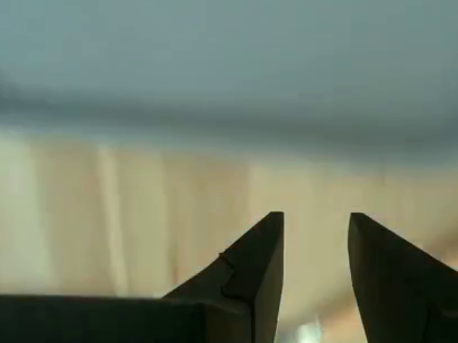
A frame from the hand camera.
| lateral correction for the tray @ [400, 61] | right |
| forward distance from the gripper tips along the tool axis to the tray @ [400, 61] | 4 inches |
